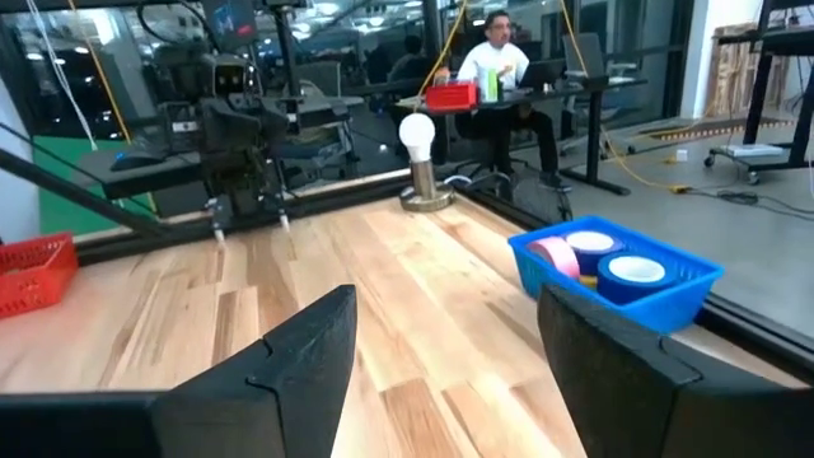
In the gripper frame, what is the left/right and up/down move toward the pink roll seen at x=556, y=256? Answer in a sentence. It's 12.0 cm to the right and 10.1 cm down in the gripper's frame.
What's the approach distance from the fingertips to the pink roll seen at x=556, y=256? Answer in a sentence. The forward offset of the pink roll seen at x=556, y=256 from the gripper's fingertips along the gripper's axis is 25.1 cm.
